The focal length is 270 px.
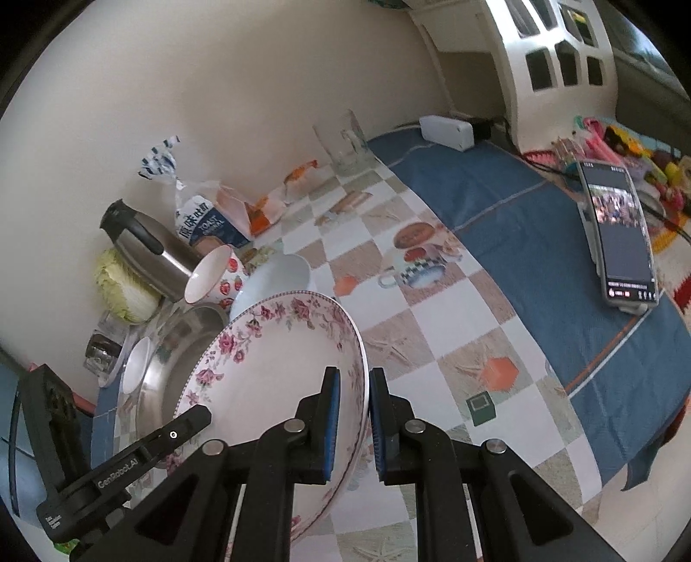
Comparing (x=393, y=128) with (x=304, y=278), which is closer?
(x=304, y=278)

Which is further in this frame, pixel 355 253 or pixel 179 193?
pixel 179 193

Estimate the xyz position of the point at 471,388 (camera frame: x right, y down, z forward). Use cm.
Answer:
(9.9, 6.8, 19.3)

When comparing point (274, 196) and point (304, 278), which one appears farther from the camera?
point (274, 196)

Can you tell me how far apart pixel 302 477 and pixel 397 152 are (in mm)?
516

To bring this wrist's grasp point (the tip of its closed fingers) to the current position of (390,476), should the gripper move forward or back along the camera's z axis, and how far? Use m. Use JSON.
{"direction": "back", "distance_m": 0.064}

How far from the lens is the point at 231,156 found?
48.1cm

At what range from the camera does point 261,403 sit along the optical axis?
0.175m

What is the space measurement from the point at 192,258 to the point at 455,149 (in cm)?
59.2

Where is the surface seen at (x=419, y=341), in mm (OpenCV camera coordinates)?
(63, 33, 236)

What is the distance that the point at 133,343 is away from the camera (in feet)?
1.801

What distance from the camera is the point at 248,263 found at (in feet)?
1.466

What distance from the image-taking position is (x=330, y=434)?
7.9cm

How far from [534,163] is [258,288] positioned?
439 millimetres

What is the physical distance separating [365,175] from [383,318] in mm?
302

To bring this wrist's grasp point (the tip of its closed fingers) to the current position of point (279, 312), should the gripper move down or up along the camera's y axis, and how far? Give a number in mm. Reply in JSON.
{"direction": "up", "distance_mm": 31}

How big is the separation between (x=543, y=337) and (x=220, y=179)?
25.58 inches

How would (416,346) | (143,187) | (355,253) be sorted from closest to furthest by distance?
(416,346), (355,253), (143,187)

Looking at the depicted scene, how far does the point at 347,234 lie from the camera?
0.365 meters

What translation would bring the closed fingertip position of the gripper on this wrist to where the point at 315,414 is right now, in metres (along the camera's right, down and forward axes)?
(-0.013, 0.002, -0.042)

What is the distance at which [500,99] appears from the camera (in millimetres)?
447

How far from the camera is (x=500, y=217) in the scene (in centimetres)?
26.6

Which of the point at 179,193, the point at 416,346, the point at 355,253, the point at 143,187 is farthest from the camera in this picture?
the point at 143,187

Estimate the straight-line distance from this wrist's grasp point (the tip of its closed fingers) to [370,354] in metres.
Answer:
0.124

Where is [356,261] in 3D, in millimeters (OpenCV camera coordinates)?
(8, -54, 328)

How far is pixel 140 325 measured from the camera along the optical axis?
1.909 feet

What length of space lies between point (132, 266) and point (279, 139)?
430 mm
